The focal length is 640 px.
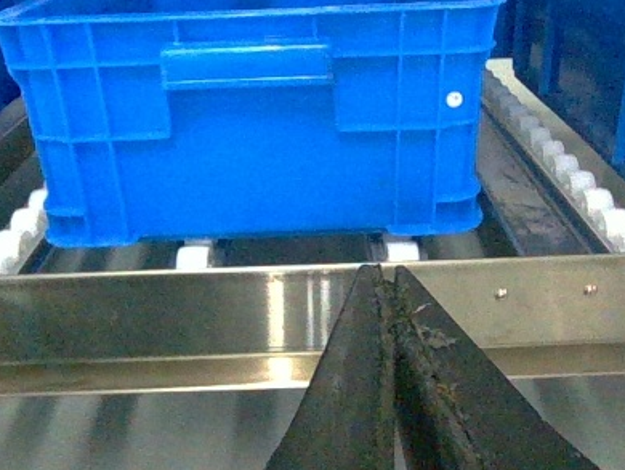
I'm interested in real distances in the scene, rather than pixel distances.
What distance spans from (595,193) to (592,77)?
158mm

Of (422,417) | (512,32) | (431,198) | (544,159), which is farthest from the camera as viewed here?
(512,32)

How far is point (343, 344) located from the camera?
0.082 meters

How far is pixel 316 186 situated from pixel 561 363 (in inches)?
8.10

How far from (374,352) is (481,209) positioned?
0.425 metres

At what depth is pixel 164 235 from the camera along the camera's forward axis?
45.4 cm

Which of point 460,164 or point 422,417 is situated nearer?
point 422,417

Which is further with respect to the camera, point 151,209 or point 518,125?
point 518,125

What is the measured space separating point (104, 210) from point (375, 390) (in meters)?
0.401

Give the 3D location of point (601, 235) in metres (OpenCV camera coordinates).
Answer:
(0.214, 0.000, 0.475)

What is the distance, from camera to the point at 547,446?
67 mm

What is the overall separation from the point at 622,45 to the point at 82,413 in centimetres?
69.4

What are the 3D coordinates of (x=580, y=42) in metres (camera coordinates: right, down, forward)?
(0.264, -0.190, 0.619)

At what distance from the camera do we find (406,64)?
39.4 centimetres

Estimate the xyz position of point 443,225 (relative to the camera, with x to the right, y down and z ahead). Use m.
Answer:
(0.091, -0.007, 0.450)

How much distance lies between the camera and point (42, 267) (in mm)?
503

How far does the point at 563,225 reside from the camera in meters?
0.433

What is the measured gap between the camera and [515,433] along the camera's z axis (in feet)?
0.223

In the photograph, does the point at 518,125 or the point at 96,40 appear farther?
the point at 518,125

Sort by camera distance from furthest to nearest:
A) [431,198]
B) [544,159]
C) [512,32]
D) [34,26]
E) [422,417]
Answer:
[512,32]
[544,159]
[431,198]
[34,26]
[422,417]

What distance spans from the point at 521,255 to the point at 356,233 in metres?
0.114

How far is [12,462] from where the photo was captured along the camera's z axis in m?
0.720

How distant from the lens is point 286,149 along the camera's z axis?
1.384 feet
